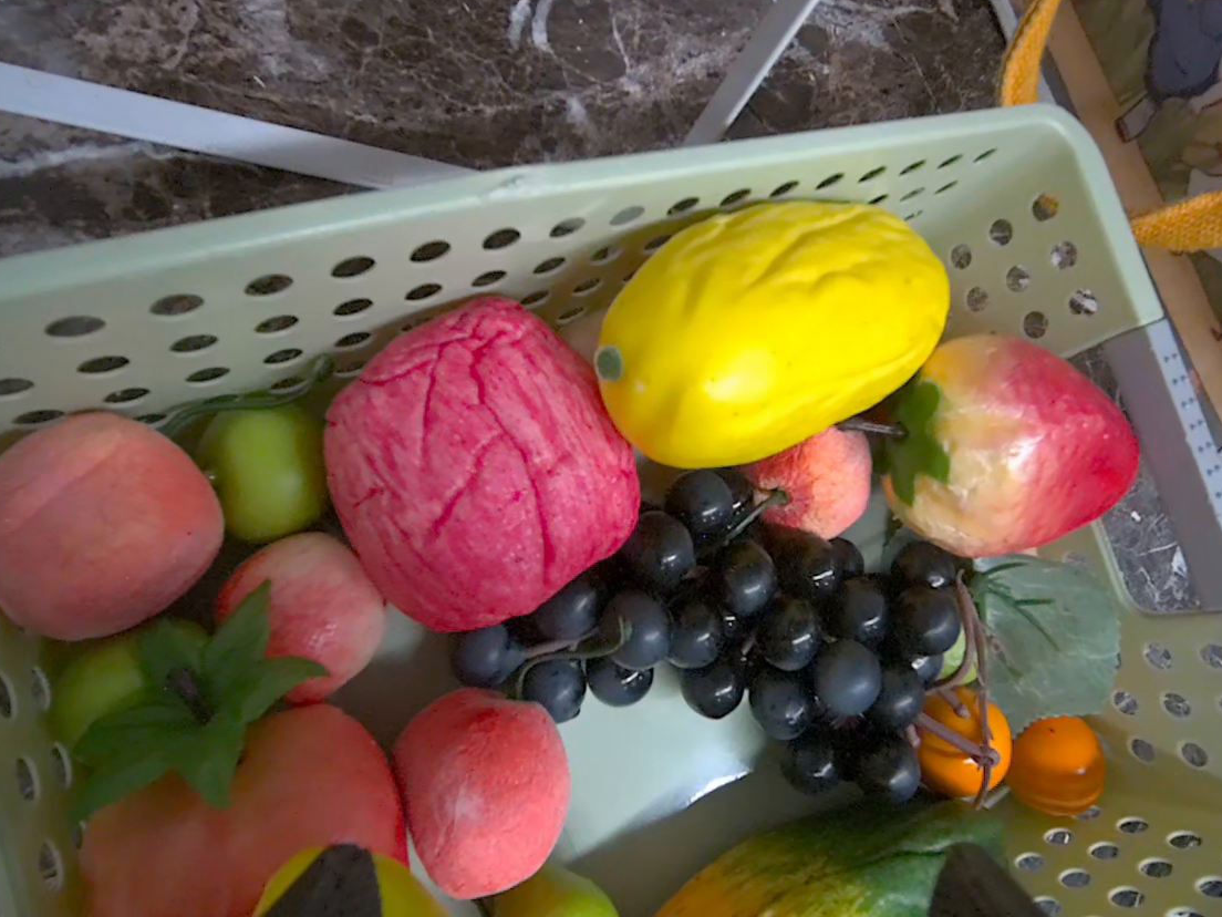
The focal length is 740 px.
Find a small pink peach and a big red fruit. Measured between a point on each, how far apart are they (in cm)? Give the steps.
Small pink peach: pixel (482, 791), depth: about 15.6 cm
Big red fruit: pixel (479, 461), depth: about 14.6 cm
Offset across the image: about 6.5 cm
Depth offset = 15.6 - 14.6 = 1.0 cm
Total distance = sqrt(offset across the image^2 + depth offset^2) = sqrt(6.5^2 + 1.0^2) = 6.6 cm
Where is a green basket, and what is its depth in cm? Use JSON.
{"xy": [404, 204], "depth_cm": 13.1}
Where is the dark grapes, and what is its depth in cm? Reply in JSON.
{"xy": [747, 619], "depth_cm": 19.8}
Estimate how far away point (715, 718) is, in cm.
20.5
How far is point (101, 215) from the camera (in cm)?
18.7
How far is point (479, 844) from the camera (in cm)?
15.6
